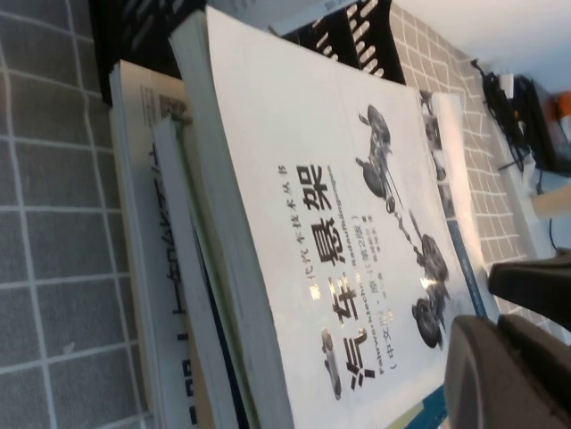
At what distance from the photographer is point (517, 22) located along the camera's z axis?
36.30 inches

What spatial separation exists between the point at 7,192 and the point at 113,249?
65mm

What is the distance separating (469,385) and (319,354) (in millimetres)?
152

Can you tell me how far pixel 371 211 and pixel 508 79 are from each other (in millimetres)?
906

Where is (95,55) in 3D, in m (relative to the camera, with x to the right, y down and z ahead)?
(-0.125, -0.105, 0.353)

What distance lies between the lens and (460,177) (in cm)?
47.1

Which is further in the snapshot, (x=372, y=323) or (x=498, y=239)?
(x=498, y=239)

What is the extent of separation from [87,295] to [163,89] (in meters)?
0.127

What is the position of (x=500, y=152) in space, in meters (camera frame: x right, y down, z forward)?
(0.417, -0.126, 1.050)

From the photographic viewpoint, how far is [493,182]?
3.107 feet

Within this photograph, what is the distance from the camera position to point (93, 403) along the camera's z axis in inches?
10.99

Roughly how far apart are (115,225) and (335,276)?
0.461ft

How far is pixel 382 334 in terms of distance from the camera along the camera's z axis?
0.938 feet

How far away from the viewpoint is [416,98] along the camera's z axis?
443 millimetres

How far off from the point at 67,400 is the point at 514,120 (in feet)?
3.368

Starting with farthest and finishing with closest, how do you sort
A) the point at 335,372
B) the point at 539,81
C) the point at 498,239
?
the point at 539,81 → the point at 498,239 → the point at 335,372

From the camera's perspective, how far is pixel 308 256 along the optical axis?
0.256m

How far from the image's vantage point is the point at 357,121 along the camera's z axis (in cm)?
34.0

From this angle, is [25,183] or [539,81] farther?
[539,81]

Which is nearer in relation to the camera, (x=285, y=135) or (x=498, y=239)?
(x=285, y=135)

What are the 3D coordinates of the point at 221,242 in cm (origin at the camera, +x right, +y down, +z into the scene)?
(-2.9, 1.2, 23.8)

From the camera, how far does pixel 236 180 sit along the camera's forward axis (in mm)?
229

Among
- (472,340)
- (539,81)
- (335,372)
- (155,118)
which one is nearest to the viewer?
(472,340)
